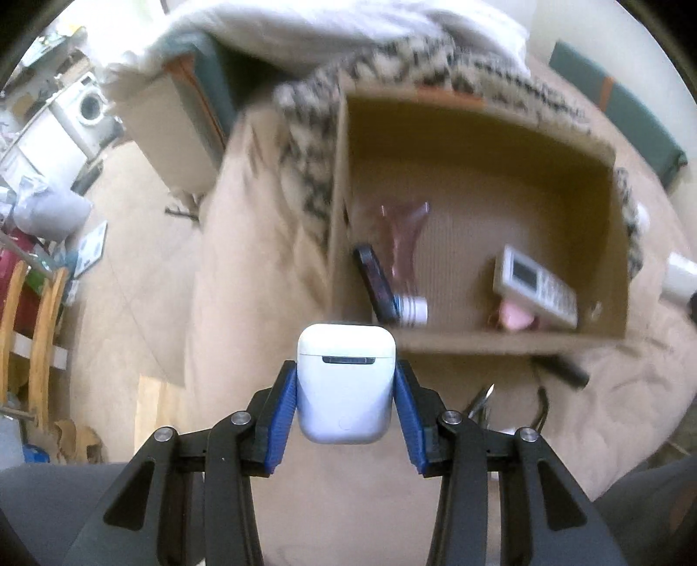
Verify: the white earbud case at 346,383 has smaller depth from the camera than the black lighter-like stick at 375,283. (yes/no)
Yes
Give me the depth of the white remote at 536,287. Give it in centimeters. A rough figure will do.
Approximately 22cm
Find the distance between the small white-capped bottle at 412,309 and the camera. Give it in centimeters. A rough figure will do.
Approximately 23cm
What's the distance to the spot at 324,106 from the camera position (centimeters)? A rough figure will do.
Approximately 26cm
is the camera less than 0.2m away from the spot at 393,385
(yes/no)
Yes
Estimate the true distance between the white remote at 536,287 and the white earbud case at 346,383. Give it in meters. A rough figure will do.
Approximately 0.23m
